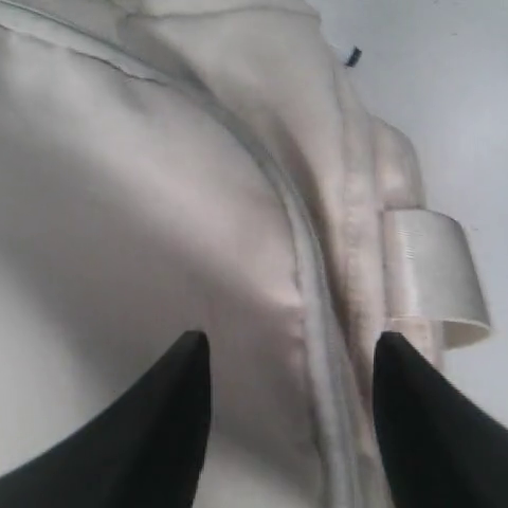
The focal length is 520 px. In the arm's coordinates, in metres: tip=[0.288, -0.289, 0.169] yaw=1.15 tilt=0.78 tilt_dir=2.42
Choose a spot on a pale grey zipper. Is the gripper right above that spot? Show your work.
Pale grey zipper: at (314, 319)
Spot straight below the gripper: (255, 384)
Offset right in the picture ≈ 0.017 m
Offset up in the picture ≈ 0.020 m
Picture right, in the arm's axes = (cos(yaw), sin(yaw)) = (cos(1.15), sin(1.15)) = (0.408, 0.913)
Picture up, in the arm's axes = (-sin(yaw), cos(yaw)) = (-0.913, 0.408)
Move = offset right · picture right + offset up · picture up = 0.017 · (0.408, 0.913) + 0.020 · (-0.913, 0.408) = (-0.011, 0.024) m
Target = tip + move = (0.288, -0.289) + (-0.011, 0.024) = (0.277, -0.265) m
Length of the move = √((-0.011)² + 0.024²) = 0.026 m
Lined up (within 0.02 m)? 0.026 ≥ 0.02, so no
